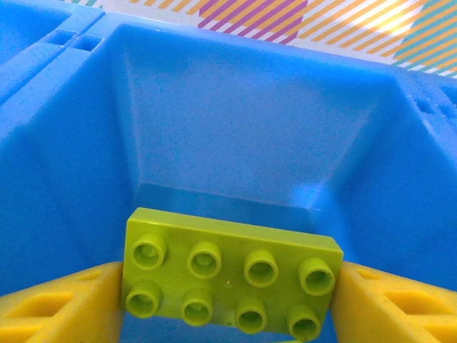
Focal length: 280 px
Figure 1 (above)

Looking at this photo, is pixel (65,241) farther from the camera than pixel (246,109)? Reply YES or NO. NO
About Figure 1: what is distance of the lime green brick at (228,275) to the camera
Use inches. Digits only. 3.3
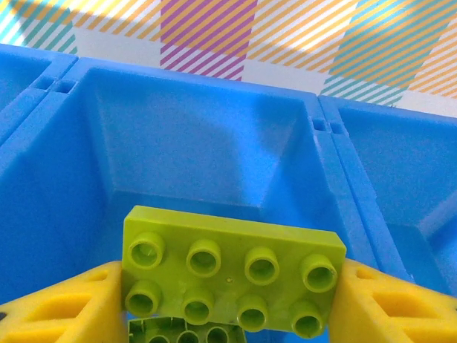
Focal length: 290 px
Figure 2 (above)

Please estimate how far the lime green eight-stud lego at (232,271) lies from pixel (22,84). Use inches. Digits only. 7.2
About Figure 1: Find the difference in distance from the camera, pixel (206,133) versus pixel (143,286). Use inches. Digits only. 3.4
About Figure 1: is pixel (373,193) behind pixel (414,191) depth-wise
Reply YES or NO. YES
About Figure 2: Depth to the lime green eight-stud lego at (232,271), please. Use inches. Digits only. 3.2
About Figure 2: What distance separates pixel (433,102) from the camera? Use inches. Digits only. 12.3
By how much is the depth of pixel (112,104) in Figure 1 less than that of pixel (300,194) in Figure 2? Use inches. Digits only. 1.4
